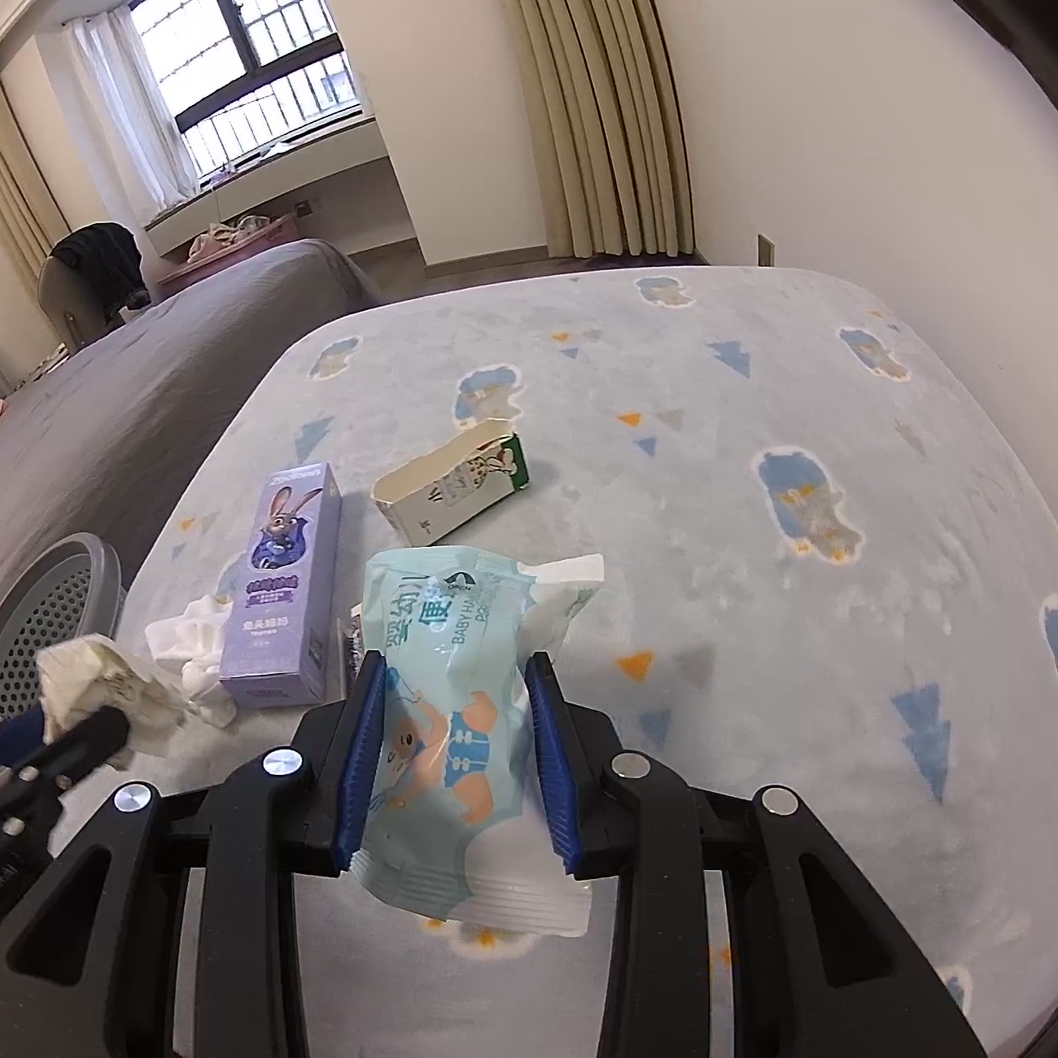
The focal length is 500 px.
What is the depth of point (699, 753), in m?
0.17
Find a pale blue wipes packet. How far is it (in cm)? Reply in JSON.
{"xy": [454, 839], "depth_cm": 9.0}
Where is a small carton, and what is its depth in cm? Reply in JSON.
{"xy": [441, 490], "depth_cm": 26.4}
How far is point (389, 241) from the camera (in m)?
2.23
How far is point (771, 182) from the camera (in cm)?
67.3
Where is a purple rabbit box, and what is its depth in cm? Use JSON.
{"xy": [278, 626], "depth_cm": 22.7}
